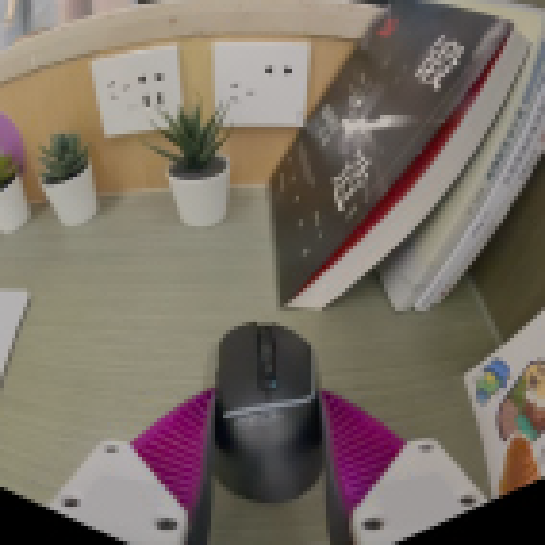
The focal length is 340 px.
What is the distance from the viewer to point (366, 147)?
0.197 m

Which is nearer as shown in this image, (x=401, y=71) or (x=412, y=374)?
(x=401, y=71)

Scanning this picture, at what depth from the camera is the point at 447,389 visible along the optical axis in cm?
19.9

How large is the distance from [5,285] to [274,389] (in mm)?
284

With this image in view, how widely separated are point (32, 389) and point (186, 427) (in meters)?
0.157

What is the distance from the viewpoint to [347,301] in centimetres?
25.3

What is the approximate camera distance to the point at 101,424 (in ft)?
0.576

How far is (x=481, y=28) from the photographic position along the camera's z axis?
0.111 metres

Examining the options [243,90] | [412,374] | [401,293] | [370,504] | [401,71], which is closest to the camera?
[370,504]

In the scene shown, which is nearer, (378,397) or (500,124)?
(500,124)

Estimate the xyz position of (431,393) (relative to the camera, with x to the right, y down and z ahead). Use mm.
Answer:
(107, 81, 197)

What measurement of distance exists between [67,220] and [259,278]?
21.6cm

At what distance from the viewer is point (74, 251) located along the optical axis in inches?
11.12

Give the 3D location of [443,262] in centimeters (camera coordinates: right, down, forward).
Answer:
(11.8, -0.6, 21.1)

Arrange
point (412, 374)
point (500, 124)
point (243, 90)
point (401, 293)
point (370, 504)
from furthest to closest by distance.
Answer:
point (243, 90) → point (401, 293) → point (412, 374) → point (500, 124) → point (370, 504)

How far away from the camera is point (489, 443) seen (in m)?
0.161

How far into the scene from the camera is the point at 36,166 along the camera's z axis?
309mm

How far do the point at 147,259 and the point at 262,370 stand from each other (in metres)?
0.179

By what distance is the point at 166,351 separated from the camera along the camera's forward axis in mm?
217

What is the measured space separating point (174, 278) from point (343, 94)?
0.207 meters

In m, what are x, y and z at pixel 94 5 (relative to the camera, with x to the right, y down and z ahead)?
(-0.191, -0.289, 0.232)

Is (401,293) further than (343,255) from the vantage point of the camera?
Yes

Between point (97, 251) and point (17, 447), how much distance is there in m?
0.193
